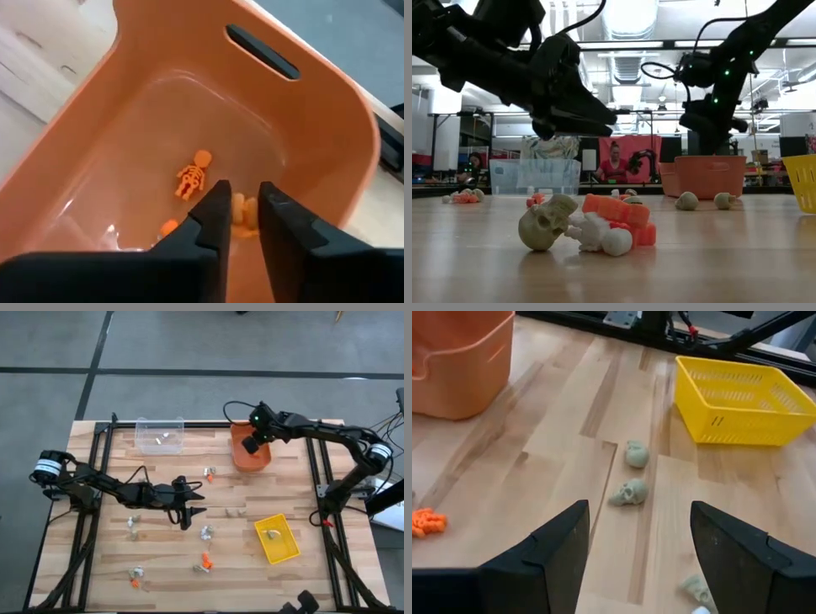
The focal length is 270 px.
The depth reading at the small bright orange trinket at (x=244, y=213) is 0.105 m.
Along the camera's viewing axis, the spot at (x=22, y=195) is 0.151 m out.
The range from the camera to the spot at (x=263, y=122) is 0.189 m.
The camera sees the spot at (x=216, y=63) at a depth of 0.171 m.
